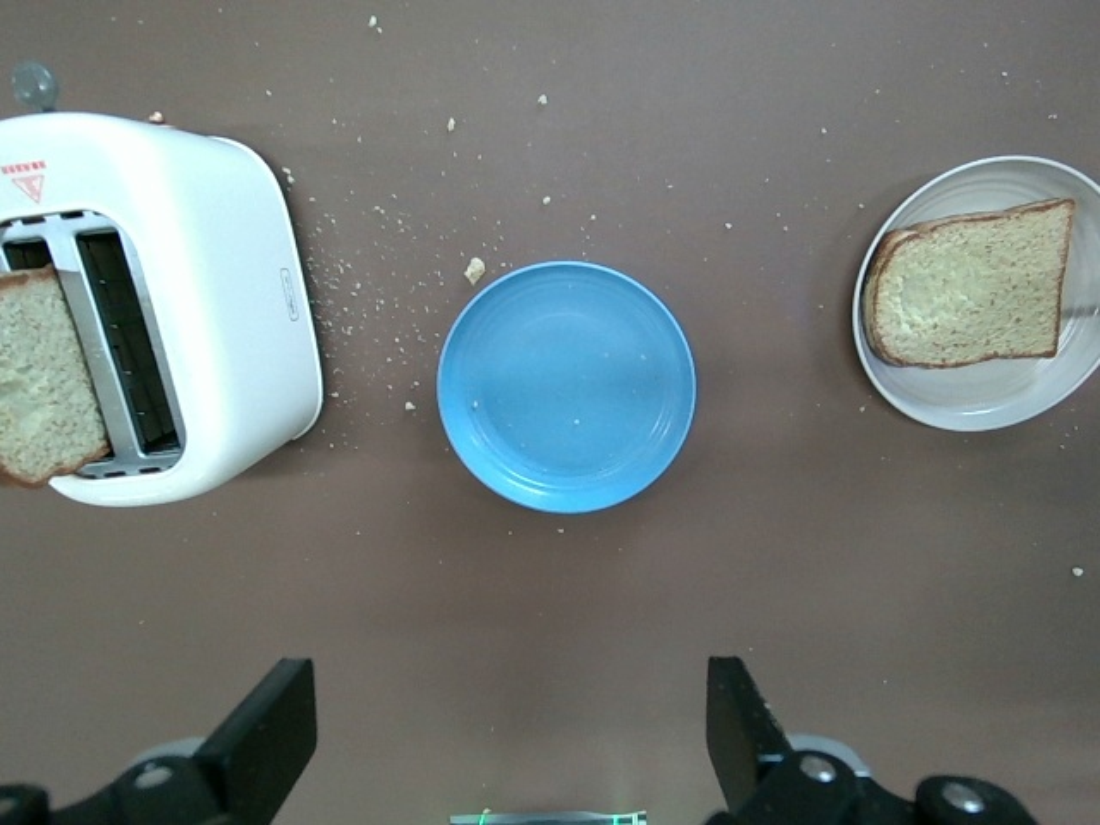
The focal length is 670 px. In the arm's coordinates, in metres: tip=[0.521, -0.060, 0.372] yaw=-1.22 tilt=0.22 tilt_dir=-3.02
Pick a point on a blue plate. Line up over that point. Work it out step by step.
Blue plate: at (568, 370)
Spot straight below the gripper: (566, 357)
Offset right in the picture ≈ 0.001 m
Offset up in the picture ≈ -0.011 m
Picture right, in the arm's axes = (cos(yaw), sin(yaw)) = (cos(-1.22), sin(-1.22)) = (0.344, -0.939)
Picture up, in the arm's axes = (-sin(yaw), cos(yaw)) = (0.939, 0.344)
Move = offset right * picture right + offset up * picture up = 0.001 * (0.344, -0.939) + (-0.011) * (0.939, 0.344) = (-0.010, -0.005) m
Target = tip + move = (0.521, -0.060) + (-0.010, -0.005) = (0.511, -0.065) m
Length of the move = sqrt((-0.010)^2 + (-0.005)^2) = 0.011 m
Lined up already (within 0.02 m)? 0.011 < 0.02, so yes
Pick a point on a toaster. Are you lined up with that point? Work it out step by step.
Toaster: at (158, 222)
Spot straight below the gripper: (566, 357)
Offset right in the picture ≈ -0.213 m
Offset up in the picture ≈ 0.107 m
Picture right, in the arm's axes = (cos(yaw), sin(yaw)) = (cos(-1.22), sin(-1.22)) = (0.344, -0.939)
Picture up, in the arm's axes = (-sin(yaw), cos(yaw)) = (0.939, 0.344)
Move = offset right * picture right + offset up * picture up = -0.213 * (0.344, -0.939) + 0.107 * (0.939, 0.344) = (0.027, 0.237) m
Target = tip + move = (0.521, -0.060) + (0.027, 0.237) = (0.548, 0.177) m
Length of the move = sqrt(0.027^2 + 0.237^2) = 0.239 m
Lined up (within 0.02 m)? 0.239 >= 0.02, so no
